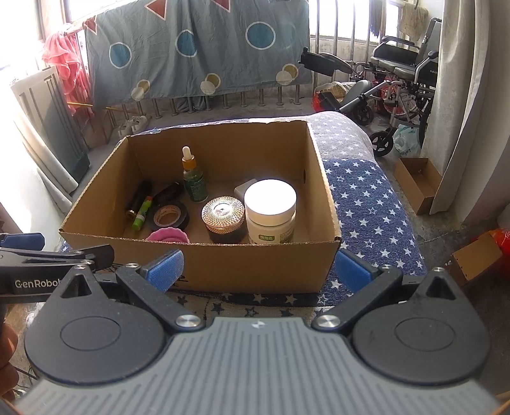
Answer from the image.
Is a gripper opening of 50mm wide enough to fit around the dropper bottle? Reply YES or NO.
YES
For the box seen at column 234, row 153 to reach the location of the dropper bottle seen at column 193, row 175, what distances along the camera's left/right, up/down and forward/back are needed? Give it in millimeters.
Left: 61mm, down: 42mm and back: 45mm
